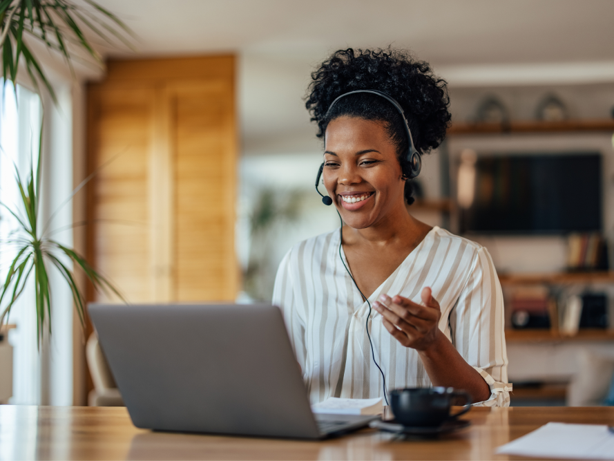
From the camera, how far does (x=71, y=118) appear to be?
4.39 meters

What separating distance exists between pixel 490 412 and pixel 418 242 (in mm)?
521

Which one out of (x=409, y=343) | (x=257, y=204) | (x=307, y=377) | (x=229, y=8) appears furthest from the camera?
(x=257, y=204)

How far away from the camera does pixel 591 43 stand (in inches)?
174

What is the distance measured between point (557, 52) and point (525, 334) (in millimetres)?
2111

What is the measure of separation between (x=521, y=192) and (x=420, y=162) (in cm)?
396

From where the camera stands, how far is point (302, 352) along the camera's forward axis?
149cm

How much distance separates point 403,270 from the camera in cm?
140

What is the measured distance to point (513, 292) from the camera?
191 inches

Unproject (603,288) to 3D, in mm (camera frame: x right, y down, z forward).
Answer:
(2446, 479, 5136)

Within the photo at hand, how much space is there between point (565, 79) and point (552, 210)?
1.05m

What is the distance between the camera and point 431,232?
4.78ft

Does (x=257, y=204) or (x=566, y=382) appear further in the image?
(x=257, y=204)

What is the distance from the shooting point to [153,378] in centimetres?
90

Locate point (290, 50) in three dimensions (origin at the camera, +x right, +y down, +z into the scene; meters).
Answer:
(-0.12, -1.30, 4.50)

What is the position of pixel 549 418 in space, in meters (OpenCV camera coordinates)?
(0.38, 0.29, 0.97)

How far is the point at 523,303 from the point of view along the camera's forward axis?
4808mm

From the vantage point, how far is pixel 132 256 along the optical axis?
4506 millimetres

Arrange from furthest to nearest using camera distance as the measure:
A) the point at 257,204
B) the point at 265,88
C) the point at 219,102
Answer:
the point at 257,204 → the point at 265,88 → the point at 219,102

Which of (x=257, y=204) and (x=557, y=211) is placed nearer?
(x=557, y=211)

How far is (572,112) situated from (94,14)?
3.85 m

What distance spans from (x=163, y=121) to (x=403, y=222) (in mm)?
3384

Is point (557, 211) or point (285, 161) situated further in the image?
point (285, 161)
